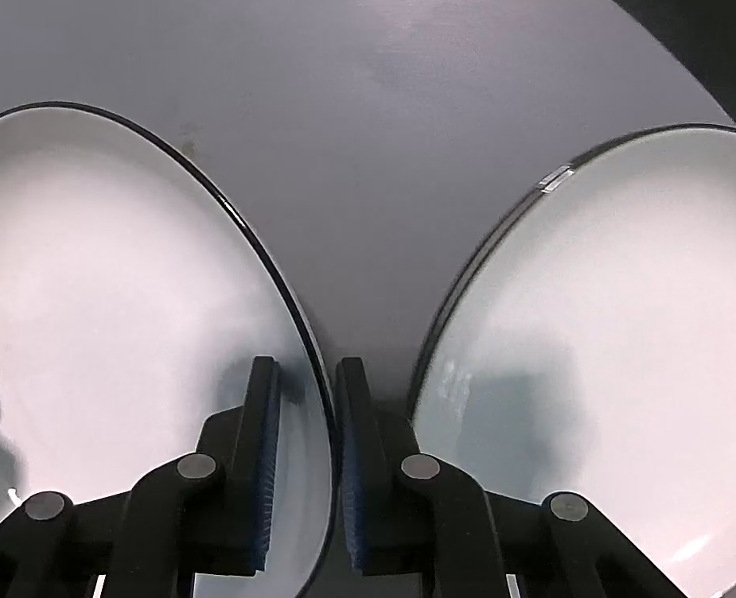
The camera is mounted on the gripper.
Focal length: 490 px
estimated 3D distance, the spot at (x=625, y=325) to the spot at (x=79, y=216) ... 17.3cm.
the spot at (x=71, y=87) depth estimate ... 15.6cm.
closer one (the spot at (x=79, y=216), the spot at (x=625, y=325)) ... The spot at (x=79, y=216).
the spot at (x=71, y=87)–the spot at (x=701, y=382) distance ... 26.7cm.
